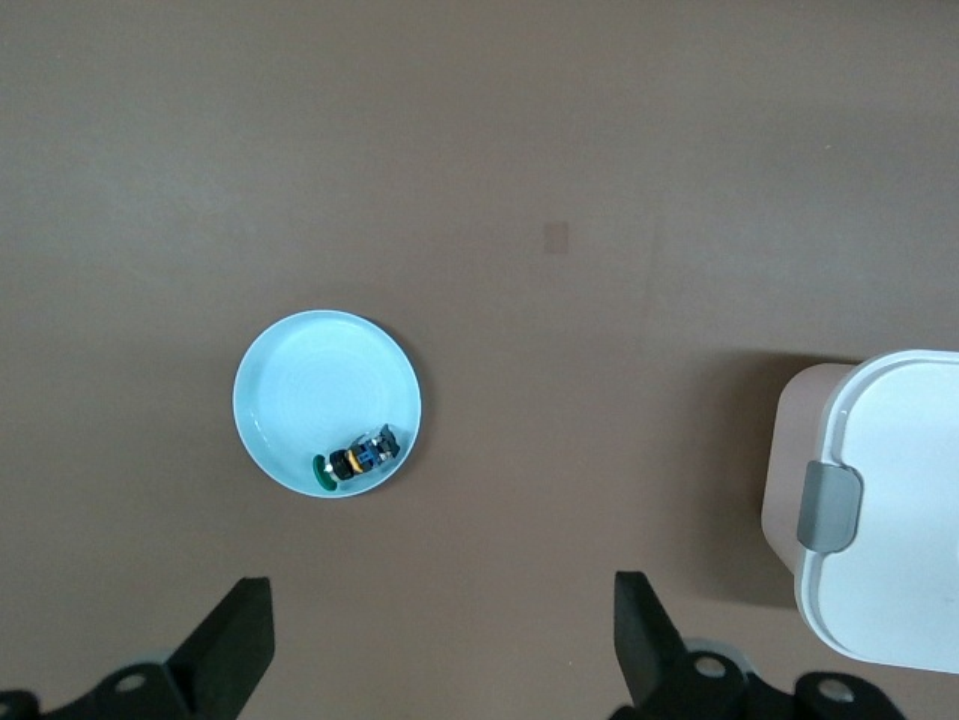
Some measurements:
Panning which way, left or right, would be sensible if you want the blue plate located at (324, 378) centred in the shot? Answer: Left
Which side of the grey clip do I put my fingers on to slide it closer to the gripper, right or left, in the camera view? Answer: Right
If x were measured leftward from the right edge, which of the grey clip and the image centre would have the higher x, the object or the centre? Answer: The centre
